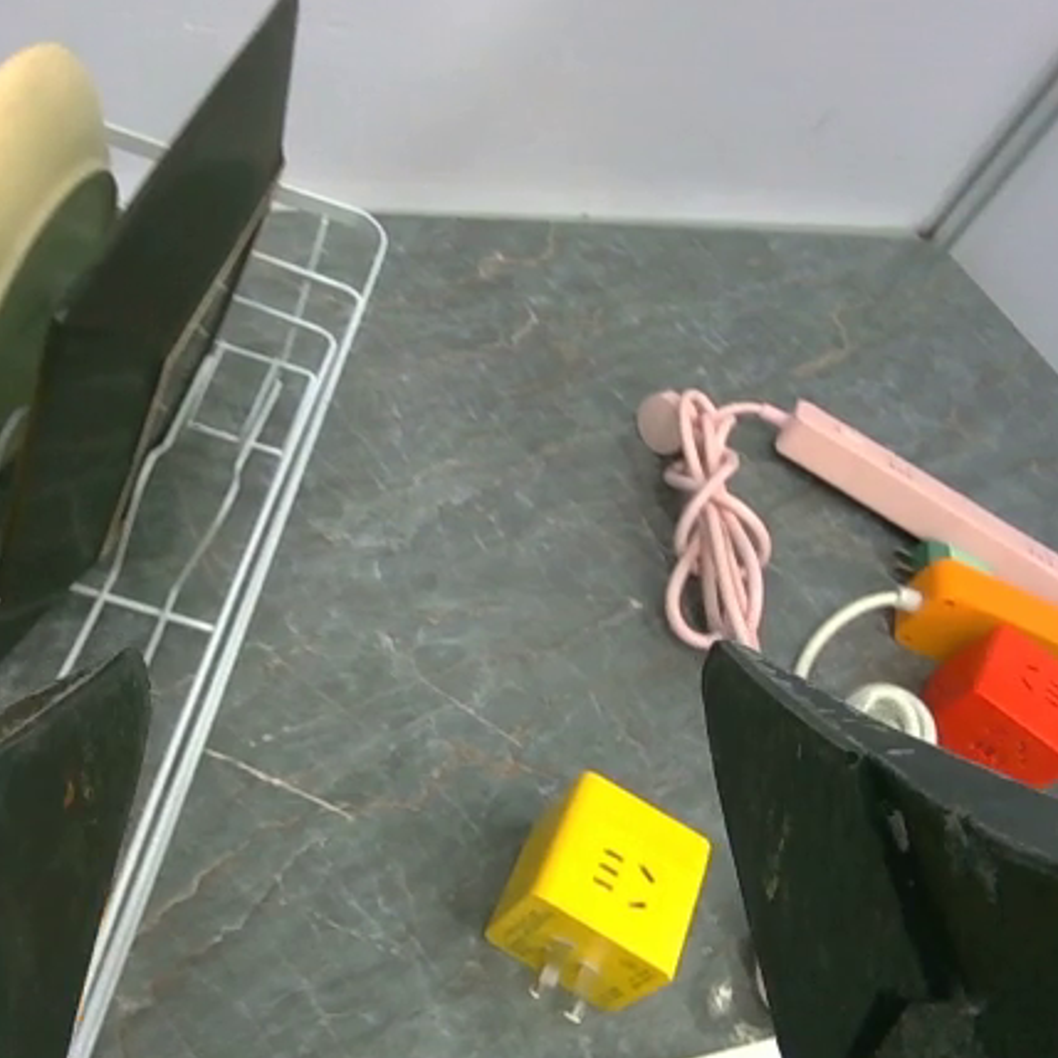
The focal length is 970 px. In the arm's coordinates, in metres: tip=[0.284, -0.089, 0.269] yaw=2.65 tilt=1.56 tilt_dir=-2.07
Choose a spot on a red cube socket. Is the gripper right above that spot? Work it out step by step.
Red cube socket: at (1009, 708)
Spot straight below the gripper: (239, 1042)
Error right in the image ≈ 0.350 m
Error up in the image ≈ 0.154 m
Image right, in the arm's axes = (cos(yaw), sin(yaw)) = (cos(2.65), sin(2.65)) = (-0.882, 0.472)
Image up, in the arm's axes = (-sin(yaw), cos(yaw)) = (-0.472, -0.882)
Move = error right × image right + error up × image up = 0.350 × (-0.882, 0.472) + 0.154 × (-0.472, -0.882) = (-0.381, 0.029) m
New position = tip + move = (0.284, -0.089) + (-0.381, 0.029) = (-0.097, -0.060) m
Distance to move = √((-0.381)² + 0.029²) = 0.382 m
Lined up (within 0.02 m)? 0.382 ≥ 0.02, so no
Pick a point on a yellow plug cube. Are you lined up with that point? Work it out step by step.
Yellow plug cube: at (594, 913)
Spot straight below the gripper: (239, 1042)
Error right in the image ≈ 0.118 m
Error up in the image ≈ 0.037 m
Image right, in the arm's axes = (cos(yaw), sin(yaw)) = (cos(2.65), sin(2.65)) = (-0.882, 0.472)
Image up, in the arm's axes = (-sin(yaw), cos(yaw)) = (-0.472, -0.882)
Move = error right × image right + error up × image up = 0.118 × (-0.882, 0.472) + 0.037 × (-0.472, -0.882) = (-0.122, 0.023) m
New position = tip + move = (0.284, -0.089) + (-0.122, 0.023) = (0.162, -0.066) m
Distance to move = √((-0.122)² + 0.023²) = 0.124 m
Lined up (within 0.02 m)? 0.124 ≥ 0.02, so no
